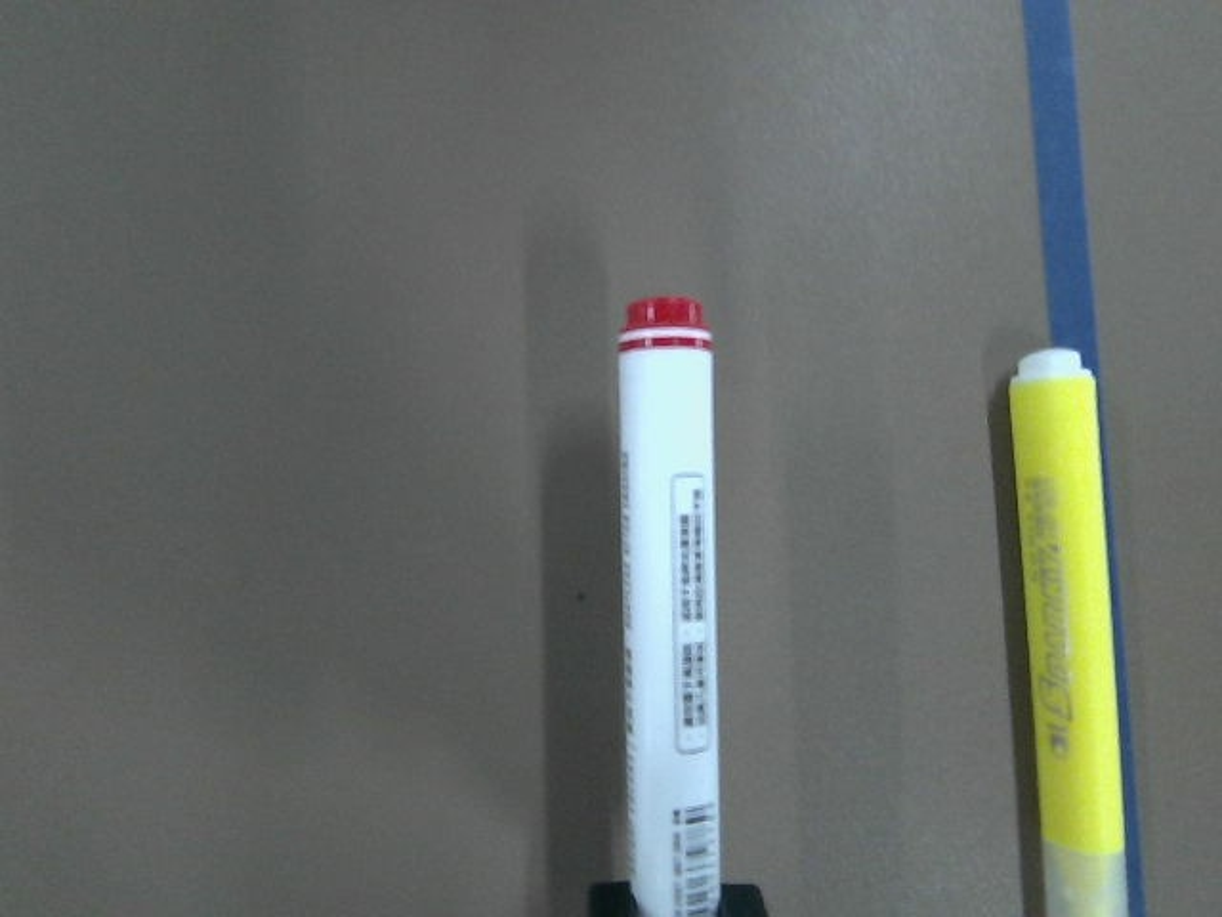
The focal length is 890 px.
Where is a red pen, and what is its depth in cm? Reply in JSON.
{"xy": [669, 612], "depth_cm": 13.2}
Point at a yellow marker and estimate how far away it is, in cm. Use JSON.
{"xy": [1070, 633], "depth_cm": 16.9}
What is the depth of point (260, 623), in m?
0.183
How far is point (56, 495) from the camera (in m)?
0.183
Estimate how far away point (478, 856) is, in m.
0.183
